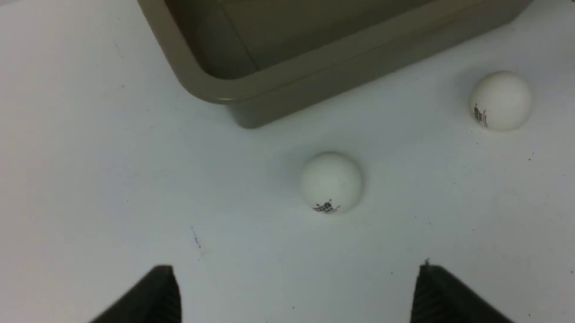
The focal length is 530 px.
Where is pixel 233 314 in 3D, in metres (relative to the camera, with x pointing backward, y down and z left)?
(-0.322, 0.093, 0.033)

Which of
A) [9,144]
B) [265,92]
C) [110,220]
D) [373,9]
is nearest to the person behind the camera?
[265,92]

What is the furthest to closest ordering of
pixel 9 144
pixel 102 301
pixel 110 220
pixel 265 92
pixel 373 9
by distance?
pixel 373 9, pixel 9 144, pixel 110 220, pixel 102 301, pixel 265 92

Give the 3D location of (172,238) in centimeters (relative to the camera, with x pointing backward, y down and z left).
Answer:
(-34.6, 5.0, 7.5)

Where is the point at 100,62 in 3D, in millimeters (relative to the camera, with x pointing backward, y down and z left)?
(-418, -77, 145)

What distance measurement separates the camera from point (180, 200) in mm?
359

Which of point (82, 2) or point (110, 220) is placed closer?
point (110, 220)

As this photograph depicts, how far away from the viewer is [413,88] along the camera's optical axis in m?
0.403

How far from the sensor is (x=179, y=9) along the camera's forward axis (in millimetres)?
441

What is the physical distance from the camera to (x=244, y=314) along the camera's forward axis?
0.322m

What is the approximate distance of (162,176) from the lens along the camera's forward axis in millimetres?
368

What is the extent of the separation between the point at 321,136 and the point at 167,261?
137 millimetres

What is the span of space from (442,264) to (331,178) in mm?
90

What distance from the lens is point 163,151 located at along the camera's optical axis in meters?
0.378

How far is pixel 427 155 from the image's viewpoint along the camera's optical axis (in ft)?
1.230

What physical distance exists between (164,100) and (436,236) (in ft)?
0.714

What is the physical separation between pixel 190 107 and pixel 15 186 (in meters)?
0.130

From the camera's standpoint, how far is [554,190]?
1.184 ft

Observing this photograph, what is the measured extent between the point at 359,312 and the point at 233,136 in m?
0.150

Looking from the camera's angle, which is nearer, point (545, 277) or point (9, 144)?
point (545, 277)

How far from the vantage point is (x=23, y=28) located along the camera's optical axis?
0.435 metres

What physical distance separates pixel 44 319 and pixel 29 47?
21.9 cm

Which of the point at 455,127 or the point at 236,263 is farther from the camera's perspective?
the point at 455,127
